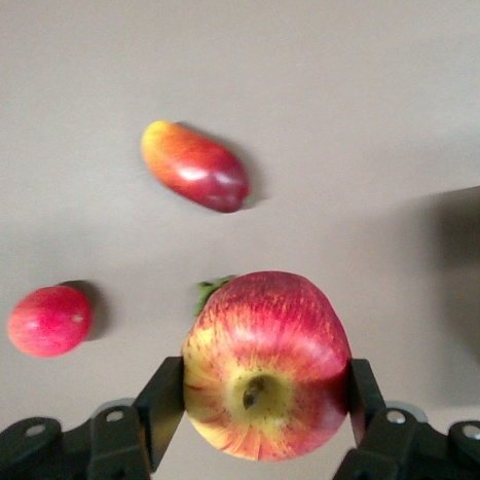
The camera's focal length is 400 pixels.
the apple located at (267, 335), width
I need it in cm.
Just about 6 cm.
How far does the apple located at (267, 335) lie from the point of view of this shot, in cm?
I'd say 14 cm.
